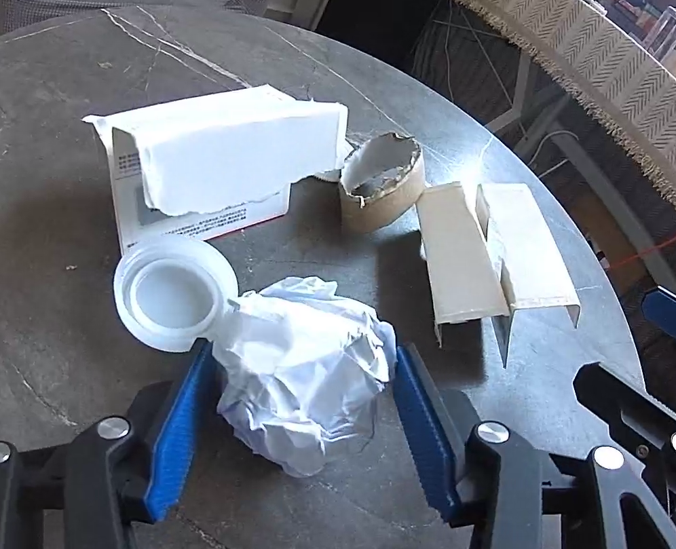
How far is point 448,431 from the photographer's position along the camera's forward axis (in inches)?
3.22

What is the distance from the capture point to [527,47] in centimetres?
75.0

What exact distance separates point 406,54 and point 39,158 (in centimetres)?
171.9

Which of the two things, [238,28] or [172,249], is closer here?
[172,249]

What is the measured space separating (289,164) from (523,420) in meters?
0.147

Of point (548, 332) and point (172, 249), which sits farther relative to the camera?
point (548, 332)

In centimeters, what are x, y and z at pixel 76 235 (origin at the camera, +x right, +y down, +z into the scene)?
(-9.3, -1.3, 12.8)

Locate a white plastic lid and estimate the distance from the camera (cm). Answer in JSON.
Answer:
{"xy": [174, 296], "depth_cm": 12.8}

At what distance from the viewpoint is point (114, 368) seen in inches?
4.34

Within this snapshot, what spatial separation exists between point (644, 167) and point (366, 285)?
71.7 cm

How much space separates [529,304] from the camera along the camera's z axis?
13.8cm

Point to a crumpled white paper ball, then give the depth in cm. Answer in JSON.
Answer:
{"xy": [305, 392], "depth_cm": 10.0}

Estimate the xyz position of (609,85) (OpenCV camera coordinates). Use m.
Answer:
(0.534, -0.345, 0.616)

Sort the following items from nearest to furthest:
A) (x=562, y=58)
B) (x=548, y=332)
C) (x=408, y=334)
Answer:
(x=408, y=334), (x=548, y=332), (x=562, y=58)

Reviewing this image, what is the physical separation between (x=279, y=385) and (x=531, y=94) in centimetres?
119.8

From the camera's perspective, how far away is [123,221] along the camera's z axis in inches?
4.72

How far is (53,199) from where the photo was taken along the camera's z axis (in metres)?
0.130

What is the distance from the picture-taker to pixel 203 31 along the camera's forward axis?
251 millimetres

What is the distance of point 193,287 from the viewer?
0.431 feet

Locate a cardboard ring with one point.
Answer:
[380, 195]
